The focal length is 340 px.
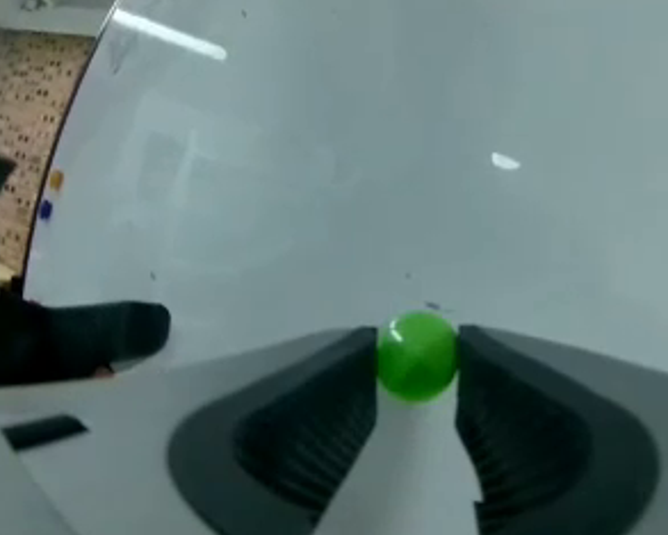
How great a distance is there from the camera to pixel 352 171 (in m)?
0.16

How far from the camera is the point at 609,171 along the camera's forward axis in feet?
0.32

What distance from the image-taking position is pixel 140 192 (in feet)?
0.89

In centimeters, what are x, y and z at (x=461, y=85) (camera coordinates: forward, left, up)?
(12.8, -5.4, 7.9)

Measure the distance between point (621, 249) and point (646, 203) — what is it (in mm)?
20

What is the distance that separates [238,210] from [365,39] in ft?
0.39

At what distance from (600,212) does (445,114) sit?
7.7 cm

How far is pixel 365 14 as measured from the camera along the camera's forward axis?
6.27 inches

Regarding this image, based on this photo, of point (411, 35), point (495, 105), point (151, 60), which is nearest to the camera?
point (495, 105)

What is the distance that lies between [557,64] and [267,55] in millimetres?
179

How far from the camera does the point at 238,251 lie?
19.8cm

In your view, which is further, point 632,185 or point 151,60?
point 151,60

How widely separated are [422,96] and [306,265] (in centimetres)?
9.7

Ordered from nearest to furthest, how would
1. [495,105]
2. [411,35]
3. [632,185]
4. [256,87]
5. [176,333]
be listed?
[632,185]
[495,105]
[411,35]
[256,87]
[176,333]

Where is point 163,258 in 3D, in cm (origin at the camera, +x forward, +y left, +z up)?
(24.0, 11.6, 0.2)

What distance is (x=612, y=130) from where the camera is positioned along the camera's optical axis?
0.10 meters

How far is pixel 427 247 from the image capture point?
138 millimetres

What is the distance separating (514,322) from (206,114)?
0.756ft

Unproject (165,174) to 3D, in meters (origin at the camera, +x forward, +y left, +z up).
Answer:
(0.250, 0.128, 0.062)

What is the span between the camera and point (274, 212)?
7.25 inches

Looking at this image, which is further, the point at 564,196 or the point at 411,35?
the point at 411,35

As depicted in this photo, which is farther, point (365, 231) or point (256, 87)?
point (256, 87)

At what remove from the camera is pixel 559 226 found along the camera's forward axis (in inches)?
4.27
